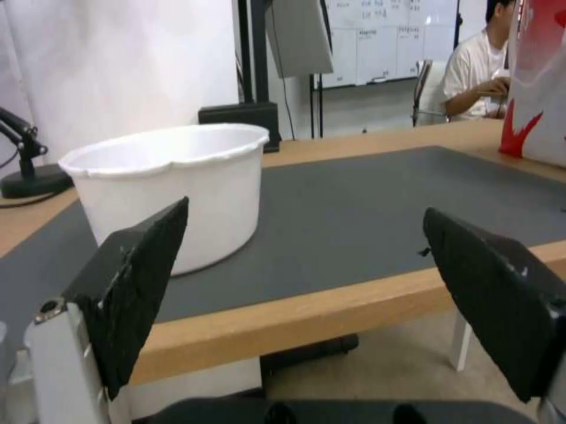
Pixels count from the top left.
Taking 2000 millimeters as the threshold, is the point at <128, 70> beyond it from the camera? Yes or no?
no
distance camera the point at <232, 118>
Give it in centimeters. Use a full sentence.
The range from the camera to the point at <232, 118> is 71.9 centimeters.
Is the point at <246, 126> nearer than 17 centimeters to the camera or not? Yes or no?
no
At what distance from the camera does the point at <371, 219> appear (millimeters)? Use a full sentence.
From where the picture was taken, the point at <371, 219> is about 392 millimeters away.
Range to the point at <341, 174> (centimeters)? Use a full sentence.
The point at <341, 174> sits 56.3 centimeters from the camera.
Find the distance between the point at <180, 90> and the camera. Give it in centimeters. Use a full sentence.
From the viewpoint of this photo, the point at <180, 90> is 79.6 centimeters away.
